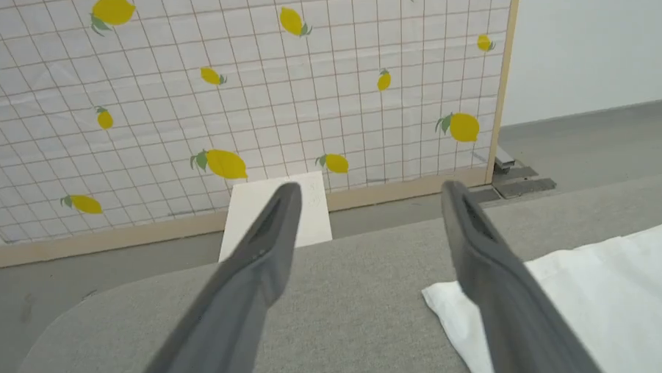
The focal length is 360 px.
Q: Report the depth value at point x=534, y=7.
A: 87 centimetres.
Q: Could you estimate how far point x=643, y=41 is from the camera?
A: 96 centimetres.
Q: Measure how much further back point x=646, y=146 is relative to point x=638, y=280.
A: 76 centimetres.
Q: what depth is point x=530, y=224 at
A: 39 centimetres.
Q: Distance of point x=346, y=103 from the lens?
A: 82 centimetres.
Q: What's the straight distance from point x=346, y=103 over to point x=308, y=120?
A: 9 centimetres.
